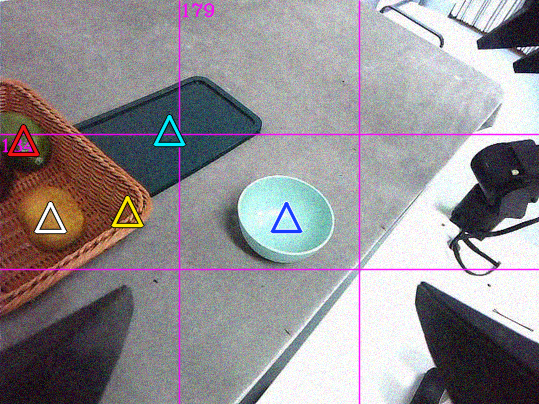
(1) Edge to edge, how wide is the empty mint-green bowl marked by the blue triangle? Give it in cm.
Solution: 11.8
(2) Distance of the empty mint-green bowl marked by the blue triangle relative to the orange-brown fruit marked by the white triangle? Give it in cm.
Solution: 27.4
